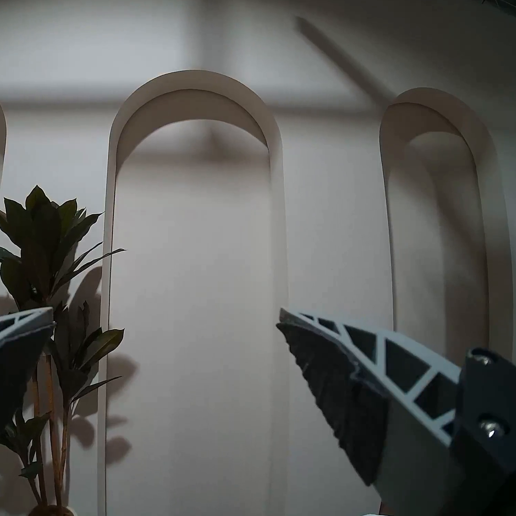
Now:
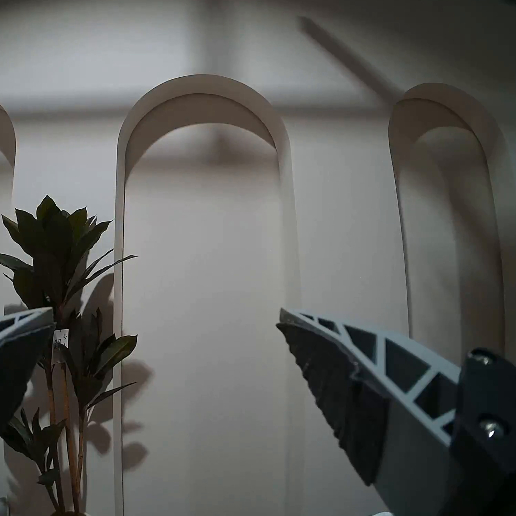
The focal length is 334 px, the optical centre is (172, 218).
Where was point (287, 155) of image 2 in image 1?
[279, 155]
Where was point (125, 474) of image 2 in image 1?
[109, 468]
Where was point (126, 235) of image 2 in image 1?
[115, 229]
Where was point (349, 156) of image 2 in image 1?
[340, 157]
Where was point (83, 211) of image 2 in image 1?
[73, 203]
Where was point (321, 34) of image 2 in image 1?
[317, 35]
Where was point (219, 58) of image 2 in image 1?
[214, 54]
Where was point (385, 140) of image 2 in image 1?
[376, 142]
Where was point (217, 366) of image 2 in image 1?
[203, 362]
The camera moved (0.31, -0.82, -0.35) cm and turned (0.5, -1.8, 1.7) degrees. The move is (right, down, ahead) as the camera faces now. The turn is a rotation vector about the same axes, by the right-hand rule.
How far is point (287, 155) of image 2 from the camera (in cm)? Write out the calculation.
In image 1: (279, 155)
Lens distortion: small
With the camera's turn undone = (279, 155) rotated by (-0.5, 1.8, -1.7) degrees = (289, 154)
Parallax in x = 289 - 287 = 2 px, too small to triangulate
Depth by eye ≈ 154.3 cm
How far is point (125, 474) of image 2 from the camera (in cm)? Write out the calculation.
In image 1: (109, 468)
Lens distortion: too large to triangulate
Depth by eye ≈ 145.3 cm
